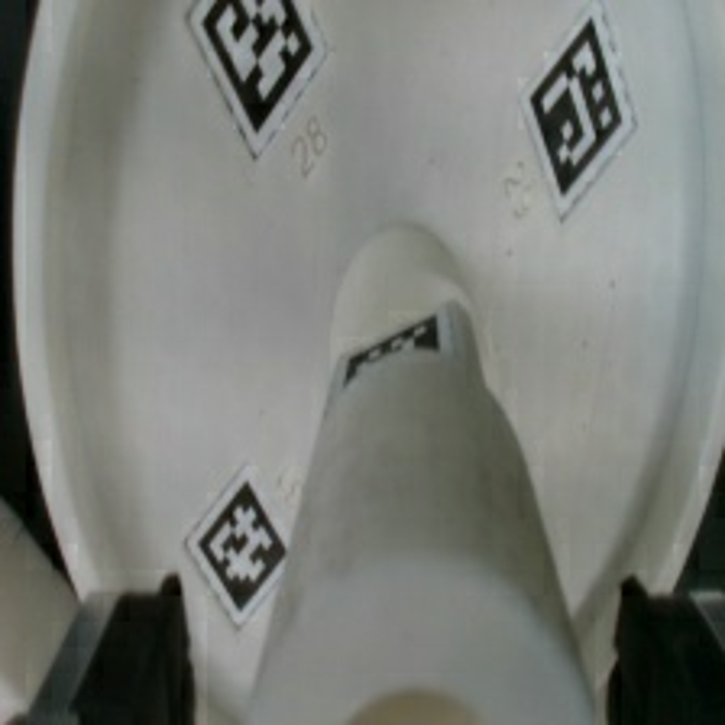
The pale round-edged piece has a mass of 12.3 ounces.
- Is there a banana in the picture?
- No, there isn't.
- what depth is the point at (40, 328) at
In meters, please.
- 0.130 m
- How far back from the lens is the point at pixel (438, 487)? In meters, please.
- 0.059 m
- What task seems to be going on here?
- Assembling furniture, perhaps attaching a leg.
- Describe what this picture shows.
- A close view from a gripper of a pale, round-edged surface with black-and-white square markers on it and a pale, tapered piece in the middle that also carries a marker.
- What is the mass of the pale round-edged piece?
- 12.3 ounces
